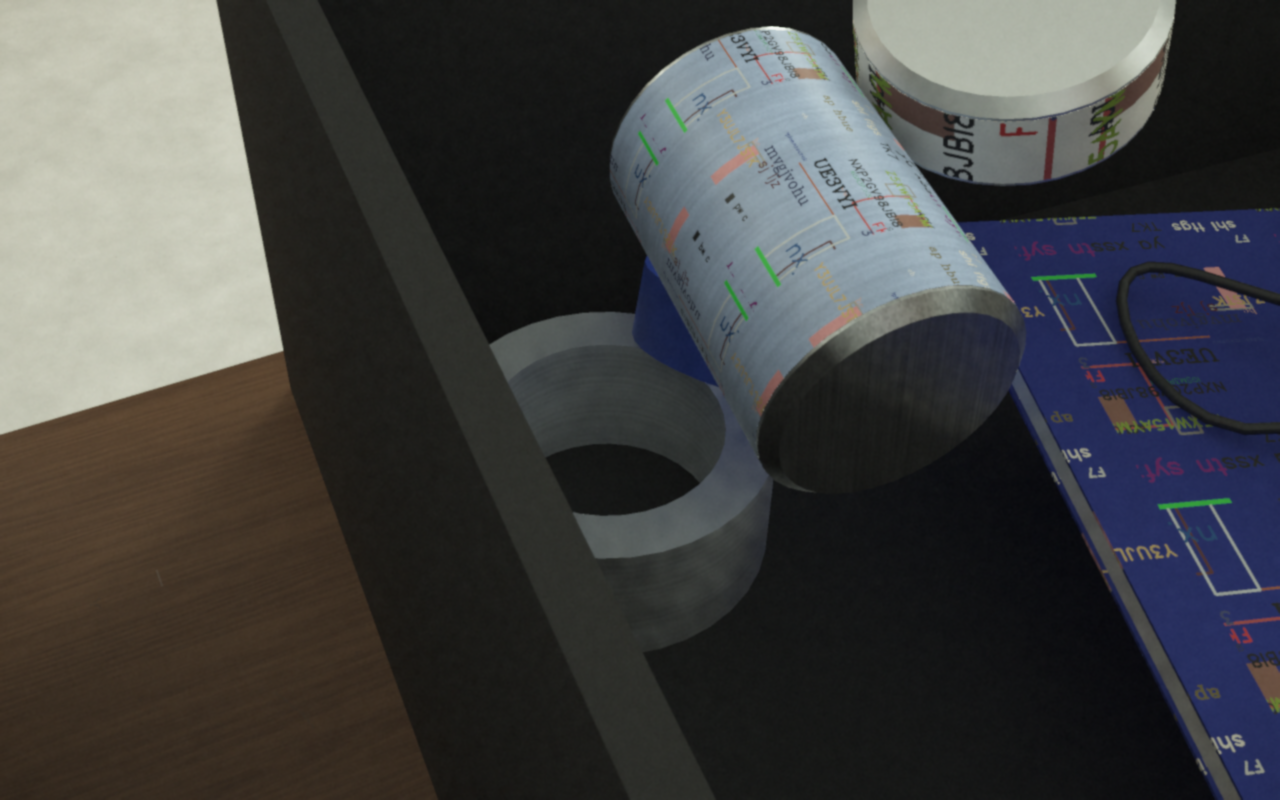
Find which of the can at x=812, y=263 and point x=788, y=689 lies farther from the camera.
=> point x=788, y=689
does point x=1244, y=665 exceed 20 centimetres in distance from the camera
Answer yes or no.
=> yes
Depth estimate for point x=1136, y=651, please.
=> 50.4 centimetres
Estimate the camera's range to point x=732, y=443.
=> 49.9 centimetres
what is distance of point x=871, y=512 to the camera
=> 54.3 centimetres
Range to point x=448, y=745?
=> 40.4 centimetres
